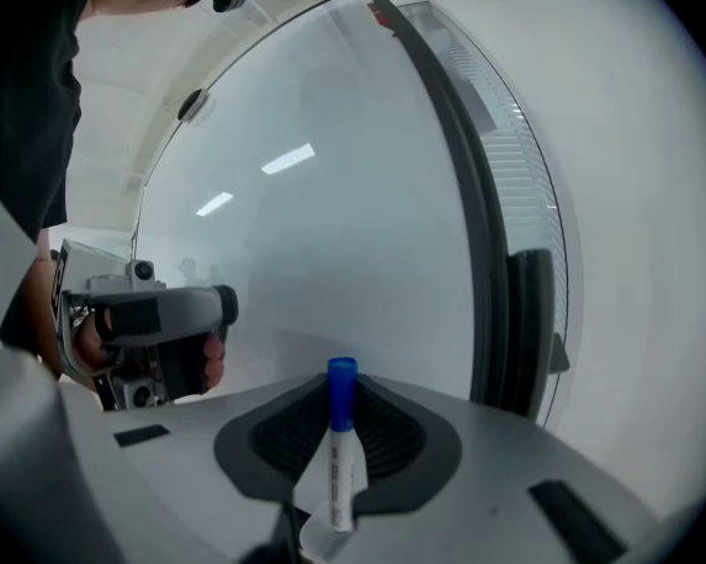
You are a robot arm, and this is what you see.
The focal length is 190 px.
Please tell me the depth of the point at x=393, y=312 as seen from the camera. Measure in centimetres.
11.7

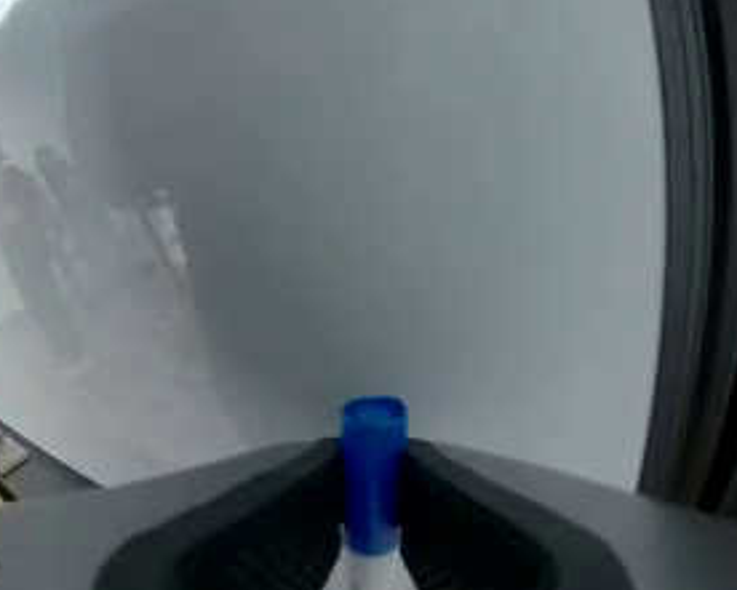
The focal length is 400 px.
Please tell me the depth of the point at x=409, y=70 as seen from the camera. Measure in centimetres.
8.4

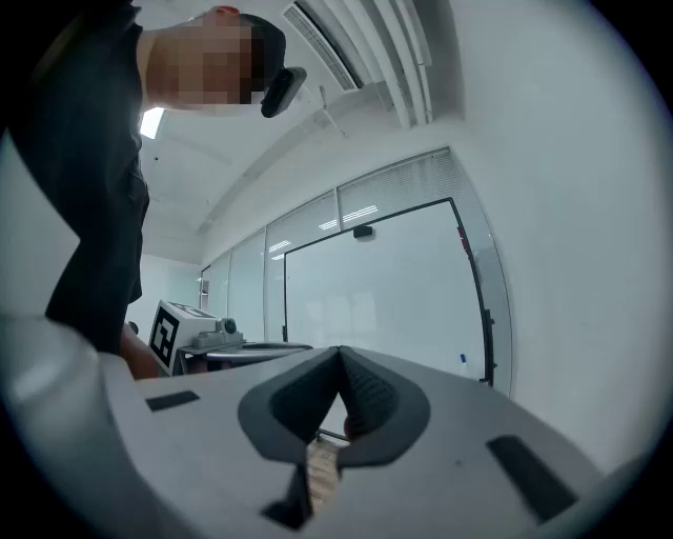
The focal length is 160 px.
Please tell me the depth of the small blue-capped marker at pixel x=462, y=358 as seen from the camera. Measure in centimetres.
57.6

